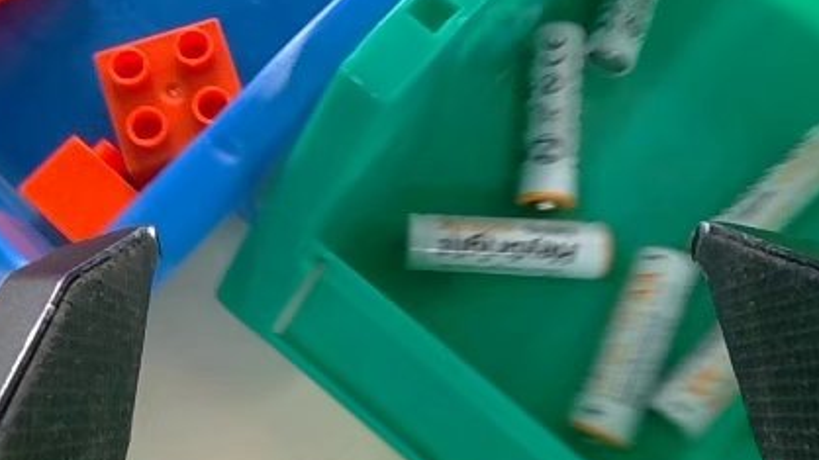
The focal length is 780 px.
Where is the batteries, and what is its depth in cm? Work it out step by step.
Location: (510, 243)
Edge pixels: (409, 241), (612, 252)
Span in the image = √((612 - 409)² + (252 - 241)²) = 203 px
True span ≈ 5.2 cm
Distance from the camera = focal length · true span / span in the image = 780 · 5.2 / 203 = 20.0 cm
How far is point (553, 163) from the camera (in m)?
0.204
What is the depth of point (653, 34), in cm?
22.8
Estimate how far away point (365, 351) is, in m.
0.160
